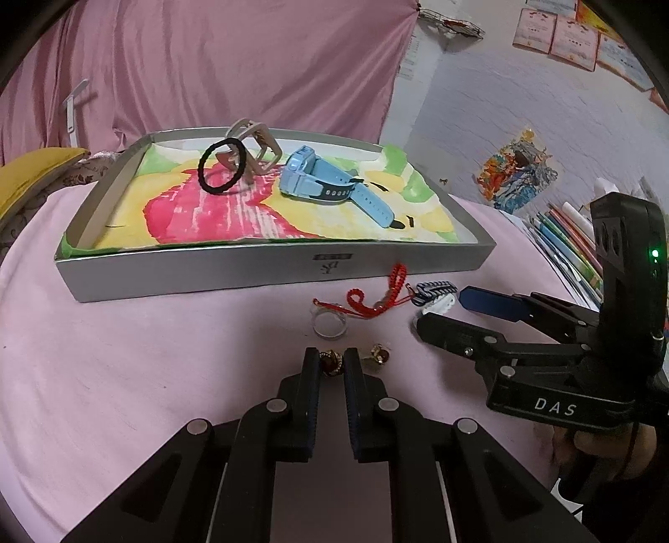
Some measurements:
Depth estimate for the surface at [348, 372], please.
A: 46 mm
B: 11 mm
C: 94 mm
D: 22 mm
C: 94 mm
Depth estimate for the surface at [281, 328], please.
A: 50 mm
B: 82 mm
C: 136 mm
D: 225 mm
C: 136 mm
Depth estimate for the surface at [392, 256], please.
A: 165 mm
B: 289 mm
A: 165 mm
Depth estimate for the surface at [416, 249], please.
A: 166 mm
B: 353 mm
A: 166 mm
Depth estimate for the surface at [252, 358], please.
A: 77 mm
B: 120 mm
B: 120 mm
